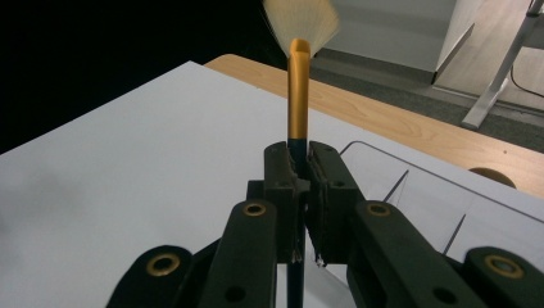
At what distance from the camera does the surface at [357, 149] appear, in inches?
8.2 in
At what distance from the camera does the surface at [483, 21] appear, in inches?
81.4 in
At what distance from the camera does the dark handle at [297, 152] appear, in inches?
3.9 in
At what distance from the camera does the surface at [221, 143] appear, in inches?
15.1 in
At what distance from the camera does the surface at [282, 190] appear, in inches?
3.1 in
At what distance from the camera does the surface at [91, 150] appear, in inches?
15.7 in
